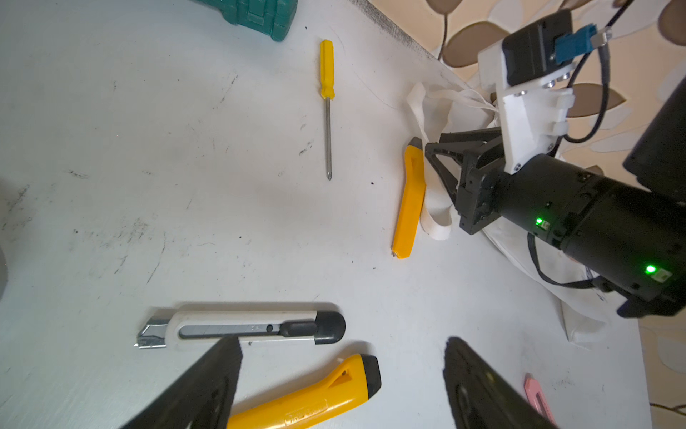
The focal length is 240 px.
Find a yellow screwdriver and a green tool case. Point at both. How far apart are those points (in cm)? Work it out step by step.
Yellow screwdriver: at (325, 47), depth ≈ 28.9 cm
Green tool case: at (263, 15), depth ≈ 24.9 cm
Gap across the image ≈ 6.2 cm
Depth gap = 28.9 − 24.9 = 4.0 cm
Distance = √(gap across the image² + depth gap²) = √(6.2² + 4.0²) = 7.4 cm
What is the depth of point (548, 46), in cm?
16.1
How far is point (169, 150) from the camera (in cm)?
21.2
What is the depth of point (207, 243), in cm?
20.9
